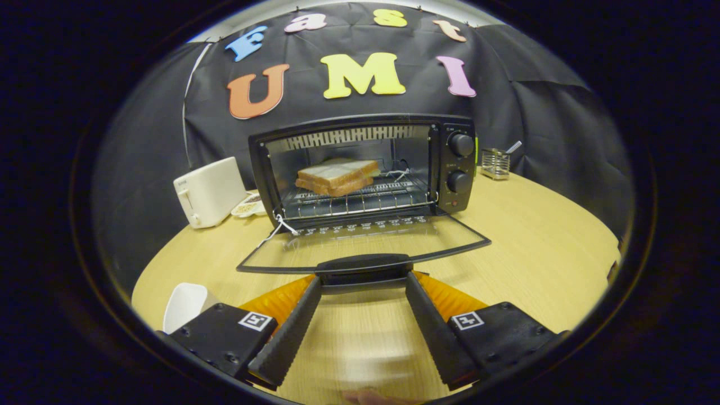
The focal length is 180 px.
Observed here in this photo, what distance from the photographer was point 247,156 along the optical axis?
0.642 meters

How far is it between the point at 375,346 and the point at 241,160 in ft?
2.792

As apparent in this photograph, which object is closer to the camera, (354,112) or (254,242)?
(254,242)

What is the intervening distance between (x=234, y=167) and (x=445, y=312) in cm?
59.5

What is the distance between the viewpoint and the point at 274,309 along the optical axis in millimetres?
85

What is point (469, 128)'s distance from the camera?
216mm

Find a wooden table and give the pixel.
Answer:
(534, 247)

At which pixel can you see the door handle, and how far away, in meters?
[363,264], 0.143 meters

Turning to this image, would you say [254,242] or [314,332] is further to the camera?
[254,242]

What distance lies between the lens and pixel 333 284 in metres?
0.142

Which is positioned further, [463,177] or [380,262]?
[463,177]

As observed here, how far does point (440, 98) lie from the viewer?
0.615 m

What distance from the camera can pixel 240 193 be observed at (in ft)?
1.517

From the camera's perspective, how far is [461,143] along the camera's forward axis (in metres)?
0.215

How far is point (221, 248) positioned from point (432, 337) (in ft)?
1.189

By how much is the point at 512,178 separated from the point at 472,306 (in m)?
0.608

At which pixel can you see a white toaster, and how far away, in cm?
(208,191), 31.3 cm

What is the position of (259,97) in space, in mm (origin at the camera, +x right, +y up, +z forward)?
(-456, 559, 552)

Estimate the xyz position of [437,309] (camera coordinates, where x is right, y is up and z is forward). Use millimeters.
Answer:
(42, -65, 85)

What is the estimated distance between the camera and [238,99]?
529 millimetres

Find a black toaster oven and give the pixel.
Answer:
(365, 169)
